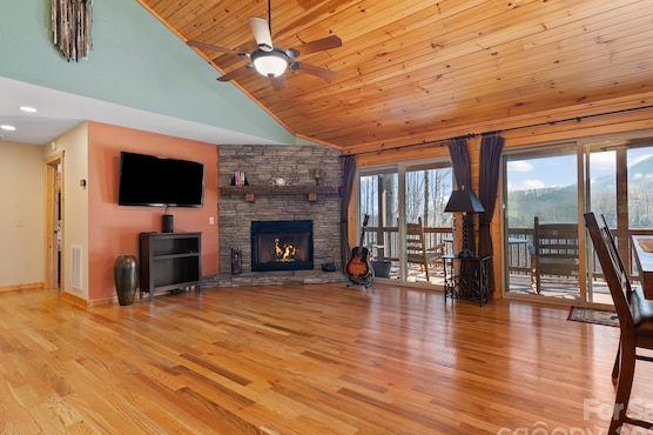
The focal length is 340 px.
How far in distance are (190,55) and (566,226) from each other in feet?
17.9

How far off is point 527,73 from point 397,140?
221 cm

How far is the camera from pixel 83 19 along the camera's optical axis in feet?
12.0

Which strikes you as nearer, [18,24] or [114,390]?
[114,390]

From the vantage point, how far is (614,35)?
3048 millimetres

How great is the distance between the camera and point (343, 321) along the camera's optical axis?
3.61 metres

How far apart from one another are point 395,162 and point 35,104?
4870 millimetres

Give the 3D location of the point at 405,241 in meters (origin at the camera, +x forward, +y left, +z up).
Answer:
(5.65, -1.34, -0.41)

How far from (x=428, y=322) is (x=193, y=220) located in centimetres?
399

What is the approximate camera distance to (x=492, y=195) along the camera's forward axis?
4.58 m

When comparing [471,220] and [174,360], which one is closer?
[174,360]

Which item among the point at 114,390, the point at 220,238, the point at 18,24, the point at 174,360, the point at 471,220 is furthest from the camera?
the point at 220,238

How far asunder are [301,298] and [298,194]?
2.10m

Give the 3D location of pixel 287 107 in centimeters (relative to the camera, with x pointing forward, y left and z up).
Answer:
(539, 63, 176)

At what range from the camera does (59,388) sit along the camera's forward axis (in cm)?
219

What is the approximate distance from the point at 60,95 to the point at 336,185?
13.3 feet

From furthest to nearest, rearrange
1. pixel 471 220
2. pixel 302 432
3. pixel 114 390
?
pixel 471 220, pixel 114 390, pixel 302 432

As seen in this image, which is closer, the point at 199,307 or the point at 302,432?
the point at 302,432

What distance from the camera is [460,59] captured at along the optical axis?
12.0ft

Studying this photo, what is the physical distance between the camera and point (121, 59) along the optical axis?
13.0 ft

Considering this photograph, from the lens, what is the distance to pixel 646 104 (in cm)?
366

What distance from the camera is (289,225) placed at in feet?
20.2

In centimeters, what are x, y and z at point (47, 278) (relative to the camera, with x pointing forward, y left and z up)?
(569, 470, -102)
